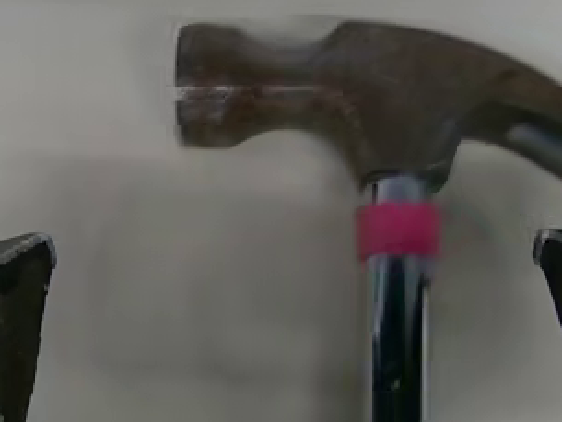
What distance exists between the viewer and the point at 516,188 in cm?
11.8

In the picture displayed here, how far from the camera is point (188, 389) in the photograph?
107 millimetres

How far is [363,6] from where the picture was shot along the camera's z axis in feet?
0.44

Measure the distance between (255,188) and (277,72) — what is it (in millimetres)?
20

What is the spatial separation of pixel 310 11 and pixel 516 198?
1.96 inches

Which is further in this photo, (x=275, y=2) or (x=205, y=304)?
(x=275, y=2)

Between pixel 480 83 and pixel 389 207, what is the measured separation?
0.97 inches

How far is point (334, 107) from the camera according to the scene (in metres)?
0.11

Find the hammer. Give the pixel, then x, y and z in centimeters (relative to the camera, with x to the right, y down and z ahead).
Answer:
[402,142], at (1.7, -1.0, 10.7)

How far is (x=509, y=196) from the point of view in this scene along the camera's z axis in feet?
0.39

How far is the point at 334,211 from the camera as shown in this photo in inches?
4.73

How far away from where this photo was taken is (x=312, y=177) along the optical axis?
0.398ft

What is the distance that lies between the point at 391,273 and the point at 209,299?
0.03 metres

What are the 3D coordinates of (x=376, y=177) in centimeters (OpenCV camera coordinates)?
(1.4, -0.5, 10.6)

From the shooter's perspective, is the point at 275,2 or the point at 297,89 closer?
the point at 297,89

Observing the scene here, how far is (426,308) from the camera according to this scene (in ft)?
0.33

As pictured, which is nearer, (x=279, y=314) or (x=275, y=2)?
(x=279, y=314)

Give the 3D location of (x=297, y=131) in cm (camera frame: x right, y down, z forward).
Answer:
(0.2, -1.3, 12.3)
